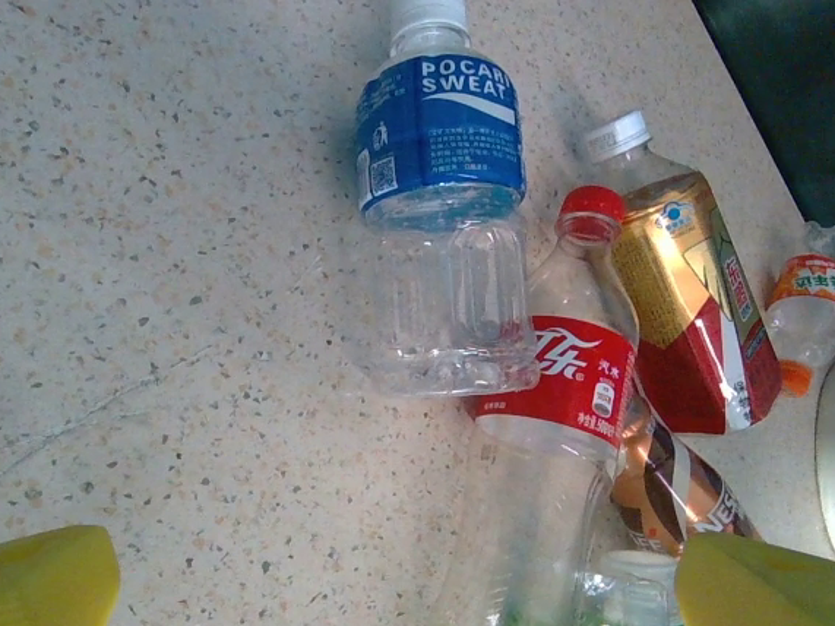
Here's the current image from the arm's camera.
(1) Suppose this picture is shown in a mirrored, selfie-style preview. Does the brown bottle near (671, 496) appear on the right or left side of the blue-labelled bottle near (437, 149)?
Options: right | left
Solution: left
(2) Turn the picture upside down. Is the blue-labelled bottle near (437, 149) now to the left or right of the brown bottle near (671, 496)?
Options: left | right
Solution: right
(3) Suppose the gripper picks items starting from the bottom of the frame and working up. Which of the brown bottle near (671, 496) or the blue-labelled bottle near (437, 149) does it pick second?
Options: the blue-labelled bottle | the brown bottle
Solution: the blue-labelled bottle
